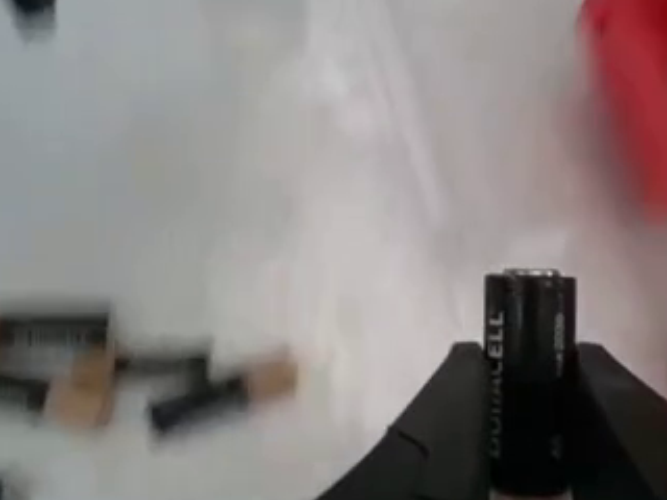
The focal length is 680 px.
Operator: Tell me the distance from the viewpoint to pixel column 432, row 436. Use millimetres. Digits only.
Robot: 72
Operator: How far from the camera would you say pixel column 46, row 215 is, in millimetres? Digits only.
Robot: 256
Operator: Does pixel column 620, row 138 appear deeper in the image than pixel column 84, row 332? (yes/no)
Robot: Yes.
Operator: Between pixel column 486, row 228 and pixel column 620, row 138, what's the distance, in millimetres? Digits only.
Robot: 77
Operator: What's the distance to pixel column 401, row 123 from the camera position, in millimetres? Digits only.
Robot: 275
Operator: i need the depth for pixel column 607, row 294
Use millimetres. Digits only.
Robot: 256
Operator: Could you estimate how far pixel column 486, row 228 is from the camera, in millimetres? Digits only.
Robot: 263
